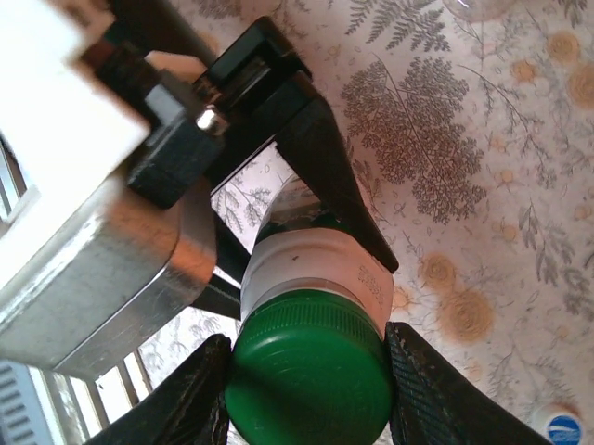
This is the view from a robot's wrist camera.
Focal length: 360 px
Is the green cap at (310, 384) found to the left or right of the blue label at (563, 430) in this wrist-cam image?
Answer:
left
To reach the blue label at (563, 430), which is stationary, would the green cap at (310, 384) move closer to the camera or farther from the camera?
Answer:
farther
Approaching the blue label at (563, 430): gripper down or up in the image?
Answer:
down
